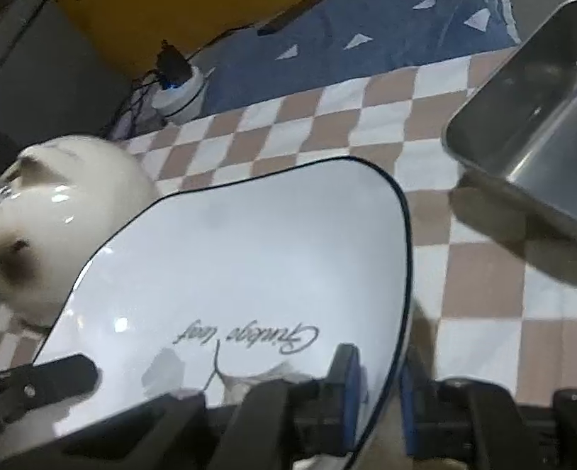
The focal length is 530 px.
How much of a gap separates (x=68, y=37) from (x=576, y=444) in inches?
47.55

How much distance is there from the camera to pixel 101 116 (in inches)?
43.42

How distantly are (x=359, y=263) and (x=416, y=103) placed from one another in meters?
0.182

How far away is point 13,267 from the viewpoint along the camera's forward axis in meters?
0.347

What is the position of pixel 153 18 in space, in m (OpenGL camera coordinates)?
(-0.305, 0.461, -1.051)

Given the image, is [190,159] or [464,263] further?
[190,159]

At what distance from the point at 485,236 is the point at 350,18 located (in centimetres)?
63.0

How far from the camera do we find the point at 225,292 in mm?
215

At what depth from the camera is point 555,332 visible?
0.643 feet

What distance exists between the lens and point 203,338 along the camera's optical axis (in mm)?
212

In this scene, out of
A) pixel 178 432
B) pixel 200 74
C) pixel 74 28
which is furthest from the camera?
pixel 74 28

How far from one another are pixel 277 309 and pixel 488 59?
219mm

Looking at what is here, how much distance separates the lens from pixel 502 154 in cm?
24.7

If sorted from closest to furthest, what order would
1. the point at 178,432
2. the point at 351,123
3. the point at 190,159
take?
the point at 178,432 → the point at 351,123 → the point at 190,159

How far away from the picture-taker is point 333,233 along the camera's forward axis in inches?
7.43

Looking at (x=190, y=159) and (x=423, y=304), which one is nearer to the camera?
(x=423, y=304)

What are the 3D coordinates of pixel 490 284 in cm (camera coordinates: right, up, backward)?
(9.1, -2.3, -22.6)

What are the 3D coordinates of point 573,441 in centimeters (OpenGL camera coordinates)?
(4.3, -3.3, -6.9)

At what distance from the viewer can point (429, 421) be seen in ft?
0.290

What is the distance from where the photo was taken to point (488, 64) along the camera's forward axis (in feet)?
0.997

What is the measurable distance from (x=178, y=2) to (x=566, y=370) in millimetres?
1048

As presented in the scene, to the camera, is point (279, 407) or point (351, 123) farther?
point (351, 123)

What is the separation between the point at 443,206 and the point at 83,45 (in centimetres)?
106.9
